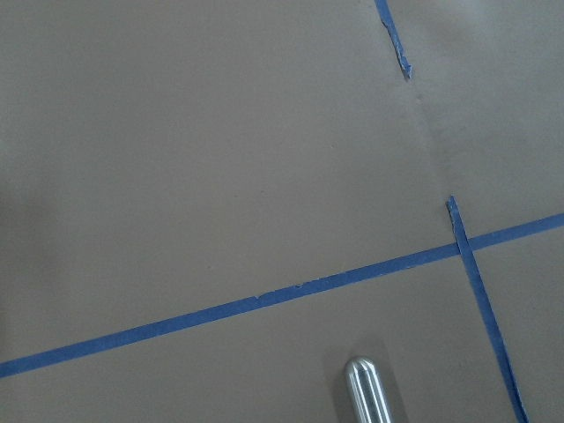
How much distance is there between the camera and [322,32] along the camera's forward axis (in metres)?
0.353

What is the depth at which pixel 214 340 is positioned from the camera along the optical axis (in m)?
0.297

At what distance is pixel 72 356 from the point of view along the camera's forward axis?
0.289 meters

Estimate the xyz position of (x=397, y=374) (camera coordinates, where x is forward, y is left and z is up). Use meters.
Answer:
(0.299, -0.084, -0.118)

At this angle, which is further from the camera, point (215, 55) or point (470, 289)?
point (215, 55)

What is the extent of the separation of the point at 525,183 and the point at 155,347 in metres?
0.317

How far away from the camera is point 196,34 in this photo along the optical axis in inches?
13.60

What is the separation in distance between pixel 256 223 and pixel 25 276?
17.3 cm

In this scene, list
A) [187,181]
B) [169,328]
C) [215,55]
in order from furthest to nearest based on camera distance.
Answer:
1. [215,55]
2. [187,181]
3. [169,328]

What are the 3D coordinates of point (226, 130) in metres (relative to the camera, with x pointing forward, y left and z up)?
(0.330, 0.045, 0.067)

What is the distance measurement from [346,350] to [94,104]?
27.4 cm

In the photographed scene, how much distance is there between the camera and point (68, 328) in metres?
0.293

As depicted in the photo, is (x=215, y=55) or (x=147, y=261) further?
(x=215, y=55)

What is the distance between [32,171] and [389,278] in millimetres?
286

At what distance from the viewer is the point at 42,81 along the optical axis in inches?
12.96

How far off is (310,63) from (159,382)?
0.275 m

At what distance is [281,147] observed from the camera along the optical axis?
329mm

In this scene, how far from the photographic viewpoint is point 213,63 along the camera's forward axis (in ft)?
1.119

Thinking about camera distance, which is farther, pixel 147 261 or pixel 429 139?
pixel 429 139

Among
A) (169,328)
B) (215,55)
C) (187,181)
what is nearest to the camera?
(169,328)

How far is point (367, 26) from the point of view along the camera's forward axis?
14.04 inches

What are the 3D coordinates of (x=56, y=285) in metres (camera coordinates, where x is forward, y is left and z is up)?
(0.298, 0.164, -0.052)

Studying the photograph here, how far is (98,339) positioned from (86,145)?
148 mm
